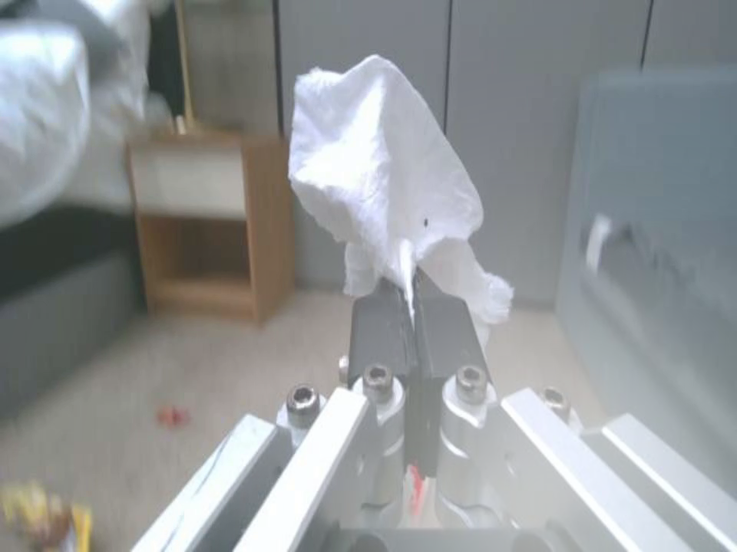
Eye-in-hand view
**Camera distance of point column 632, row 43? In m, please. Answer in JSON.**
{"result_m": 1.12}

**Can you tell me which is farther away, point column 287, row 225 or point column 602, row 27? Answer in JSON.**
{"result": "point column 287, row 225"}

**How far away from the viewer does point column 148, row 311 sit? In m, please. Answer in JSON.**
{"result_m": 1.31}

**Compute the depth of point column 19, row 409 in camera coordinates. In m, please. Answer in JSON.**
{"result_m": 0.87}

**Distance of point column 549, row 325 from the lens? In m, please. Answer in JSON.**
{"result_m": 1.36}

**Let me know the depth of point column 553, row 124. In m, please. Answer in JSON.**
{"result_m": 1.23}

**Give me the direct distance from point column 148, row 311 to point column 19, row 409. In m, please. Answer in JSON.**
{"result_m": 0.47}

